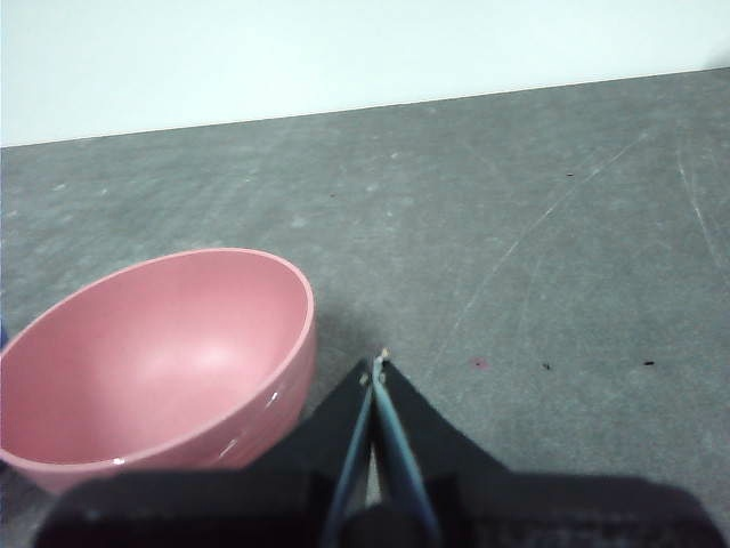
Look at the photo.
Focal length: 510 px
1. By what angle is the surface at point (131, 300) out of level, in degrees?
71 degrees
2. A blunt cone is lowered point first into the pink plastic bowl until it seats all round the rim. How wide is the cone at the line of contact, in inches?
5.6 in
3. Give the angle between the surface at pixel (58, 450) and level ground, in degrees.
64 degrees
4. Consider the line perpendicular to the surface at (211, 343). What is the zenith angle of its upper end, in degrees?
55 degrees
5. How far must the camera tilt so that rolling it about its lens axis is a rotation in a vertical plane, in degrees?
34 degrees
